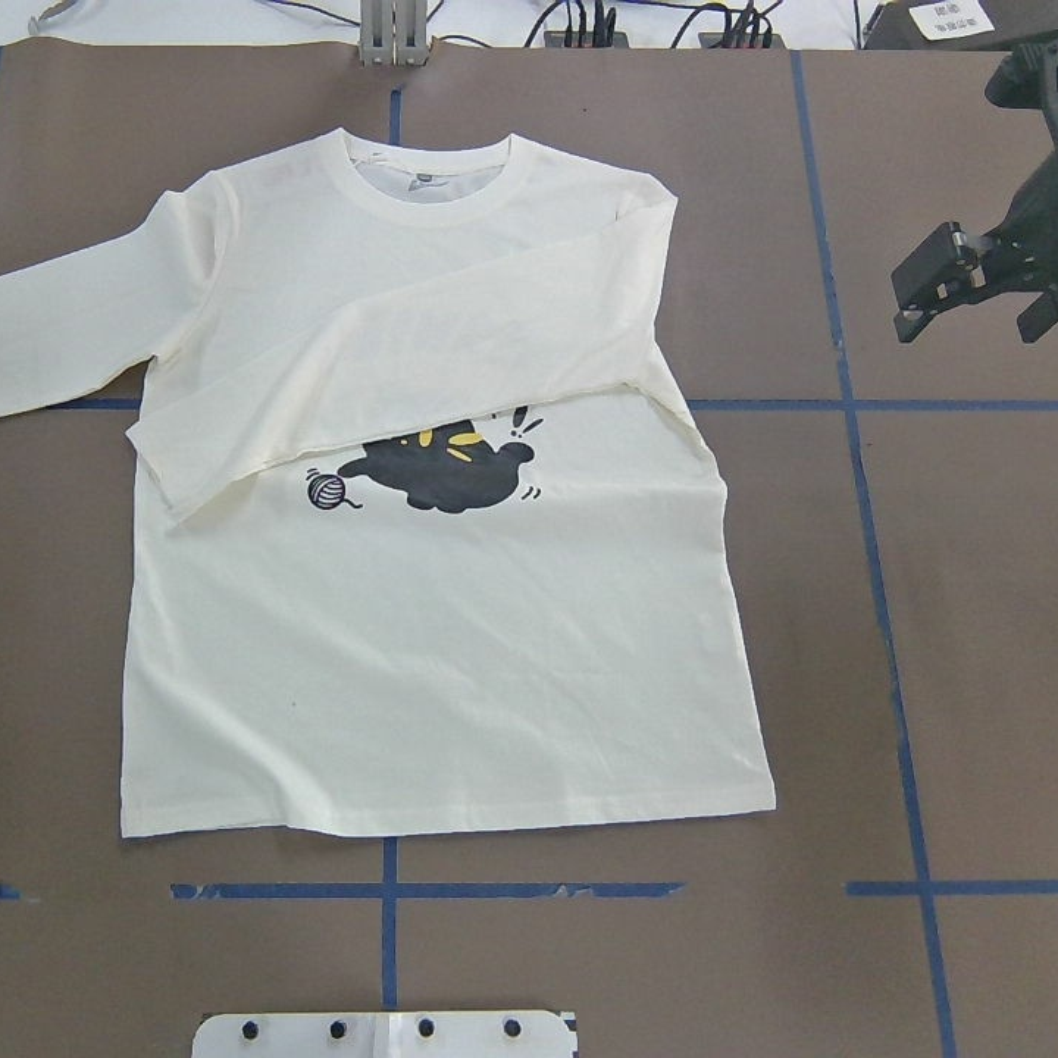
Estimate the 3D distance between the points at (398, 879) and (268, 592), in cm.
24.4
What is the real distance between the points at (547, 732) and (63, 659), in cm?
38.6
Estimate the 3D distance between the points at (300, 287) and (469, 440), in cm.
21.4
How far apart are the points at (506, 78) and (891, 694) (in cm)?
68.4
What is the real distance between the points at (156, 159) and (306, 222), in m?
0.16
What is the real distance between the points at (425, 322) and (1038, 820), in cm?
63.7
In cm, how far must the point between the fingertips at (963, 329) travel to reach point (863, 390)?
17.6
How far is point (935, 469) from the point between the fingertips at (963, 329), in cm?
18.6
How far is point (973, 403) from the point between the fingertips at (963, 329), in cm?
19.7
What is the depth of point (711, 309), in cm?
93.6
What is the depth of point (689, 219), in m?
0.97
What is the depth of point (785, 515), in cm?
86.4
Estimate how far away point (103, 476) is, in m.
0.87
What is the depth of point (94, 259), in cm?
94.4
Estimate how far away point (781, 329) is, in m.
0.93
